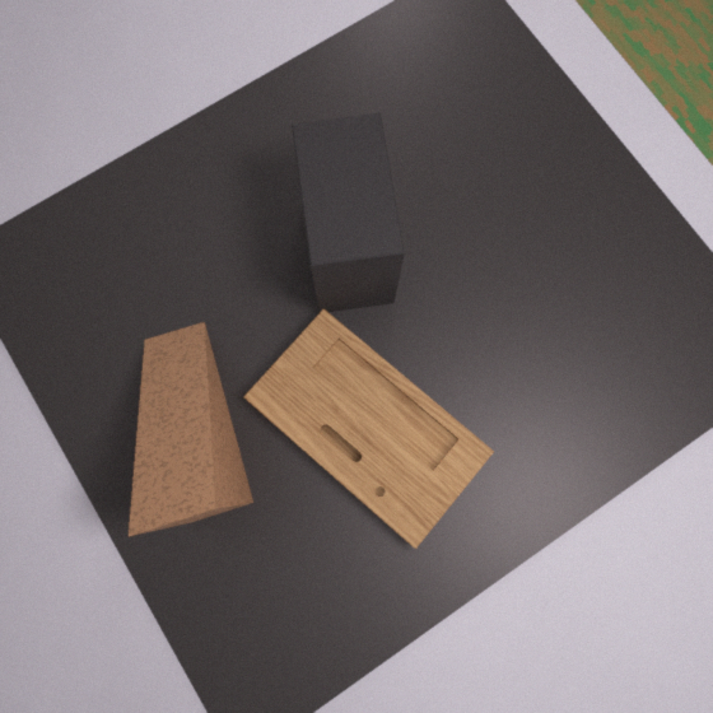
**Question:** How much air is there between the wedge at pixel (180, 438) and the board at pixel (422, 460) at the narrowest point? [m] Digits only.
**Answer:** 0.013

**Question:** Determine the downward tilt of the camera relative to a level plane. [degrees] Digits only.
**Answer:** 78

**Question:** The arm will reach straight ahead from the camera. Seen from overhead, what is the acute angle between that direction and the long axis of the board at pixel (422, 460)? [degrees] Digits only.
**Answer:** 49

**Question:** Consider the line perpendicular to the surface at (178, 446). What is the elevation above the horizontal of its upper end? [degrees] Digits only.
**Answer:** 49

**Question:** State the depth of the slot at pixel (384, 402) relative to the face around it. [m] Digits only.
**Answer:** 0.006

